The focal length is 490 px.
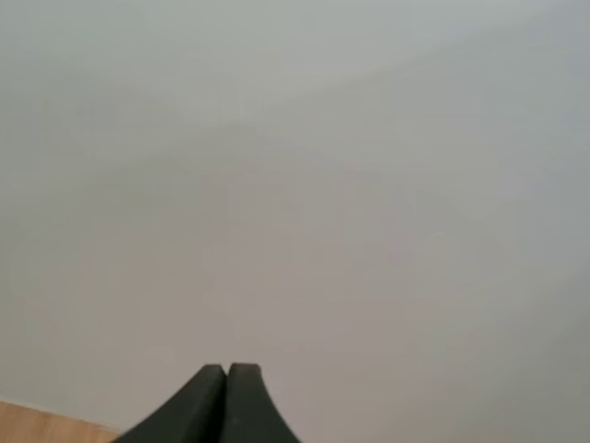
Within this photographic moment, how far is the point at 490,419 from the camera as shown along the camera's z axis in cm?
44.8

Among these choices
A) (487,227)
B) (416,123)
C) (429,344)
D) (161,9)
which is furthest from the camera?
(429,344)

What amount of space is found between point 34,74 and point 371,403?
14.51 inches

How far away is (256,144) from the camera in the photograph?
336 millimetres

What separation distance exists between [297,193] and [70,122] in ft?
0.524

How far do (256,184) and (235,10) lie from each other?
0.365ft

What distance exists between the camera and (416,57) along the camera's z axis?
0.315m

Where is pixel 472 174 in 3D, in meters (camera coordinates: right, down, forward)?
(0.124, -0.033, 0.349)

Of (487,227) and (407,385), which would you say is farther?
(407,385)

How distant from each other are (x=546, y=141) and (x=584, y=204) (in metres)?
0.062

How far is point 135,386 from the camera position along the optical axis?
1.388ft

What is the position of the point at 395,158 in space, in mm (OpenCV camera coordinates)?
(69, -43, 342)

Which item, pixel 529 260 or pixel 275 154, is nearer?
pixel 275 154

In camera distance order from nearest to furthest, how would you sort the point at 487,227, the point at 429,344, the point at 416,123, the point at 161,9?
1. the point at 161,9
2. the point at 416,123
3. the point at 487,227
4. the point at 429,344

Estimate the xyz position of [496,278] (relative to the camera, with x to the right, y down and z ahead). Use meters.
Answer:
(0.158, 0.045, 0.385)

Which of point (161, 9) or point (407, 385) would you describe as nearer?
point (161, 9)

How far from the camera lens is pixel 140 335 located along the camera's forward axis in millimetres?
401

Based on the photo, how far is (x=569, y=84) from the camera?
12.80 inches

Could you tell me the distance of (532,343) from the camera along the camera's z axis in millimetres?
412

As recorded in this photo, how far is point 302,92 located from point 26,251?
0.240 m

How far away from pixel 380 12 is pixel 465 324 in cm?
24.9

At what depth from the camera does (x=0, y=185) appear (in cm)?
34.6

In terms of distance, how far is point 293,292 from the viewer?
15.16 inches
